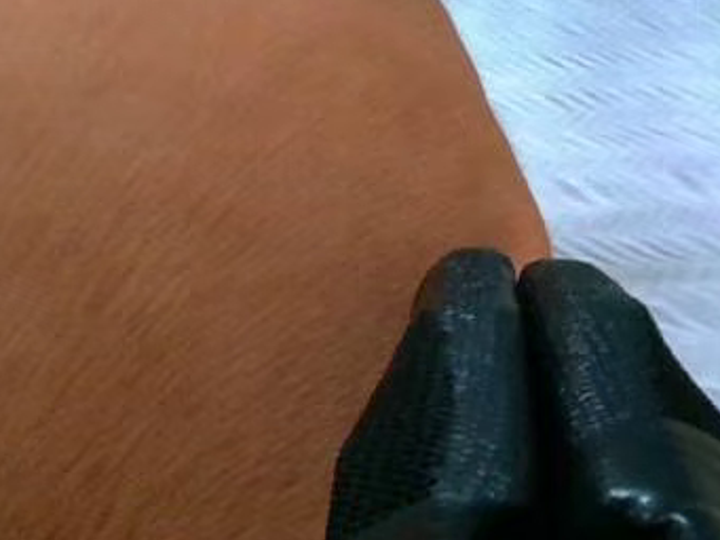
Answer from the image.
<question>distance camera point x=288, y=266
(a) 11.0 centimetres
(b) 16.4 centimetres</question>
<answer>a</answer>
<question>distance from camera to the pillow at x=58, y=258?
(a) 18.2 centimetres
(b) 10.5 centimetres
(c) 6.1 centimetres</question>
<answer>b</answer>
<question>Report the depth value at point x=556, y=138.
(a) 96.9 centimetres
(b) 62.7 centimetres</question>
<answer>b</answer>
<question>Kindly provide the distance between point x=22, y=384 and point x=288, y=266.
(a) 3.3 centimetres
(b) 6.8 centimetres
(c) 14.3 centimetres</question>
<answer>a</answer>
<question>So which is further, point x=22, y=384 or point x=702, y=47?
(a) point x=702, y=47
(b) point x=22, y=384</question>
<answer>a</answer>
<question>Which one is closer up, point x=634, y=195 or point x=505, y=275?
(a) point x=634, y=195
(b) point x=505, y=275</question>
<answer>b</answer>
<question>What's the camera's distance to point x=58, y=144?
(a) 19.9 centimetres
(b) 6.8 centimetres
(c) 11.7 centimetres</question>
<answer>c</answer>
